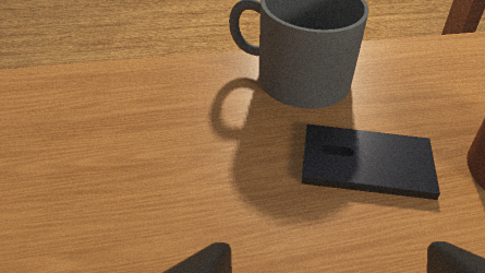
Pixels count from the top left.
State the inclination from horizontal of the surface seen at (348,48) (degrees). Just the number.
89
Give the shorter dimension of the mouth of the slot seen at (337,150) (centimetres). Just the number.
1
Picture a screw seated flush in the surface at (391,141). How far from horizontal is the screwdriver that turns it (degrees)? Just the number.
90
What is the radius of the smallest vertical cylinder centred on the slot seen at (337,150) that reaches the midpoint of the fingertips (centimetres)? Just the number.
21
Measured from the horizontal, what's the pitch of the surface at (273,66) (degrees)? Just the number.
89
